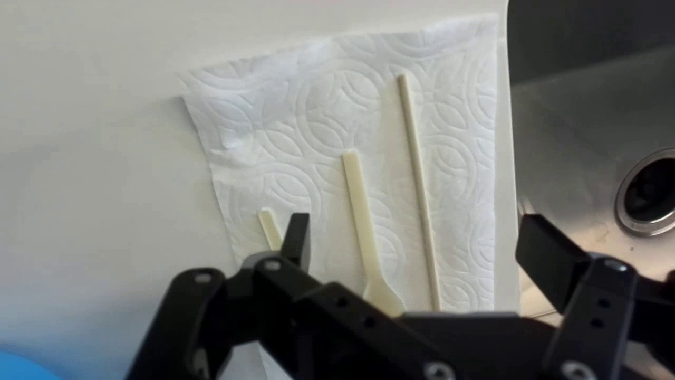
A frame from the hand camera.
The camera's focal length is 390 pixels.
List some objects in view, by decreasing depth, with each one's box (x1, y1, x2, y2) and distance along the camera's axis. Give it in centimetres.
stainless steel sink: [507, 0, 675, 279], 42.5 cm
cream plastic spoon: [342, 151, 404, 316], 28.0 cm
thin beige stick: [258, 208, 283, 251], 24.7 cm
white paper towel: [180, 15, 498, 311], 23.0 cm

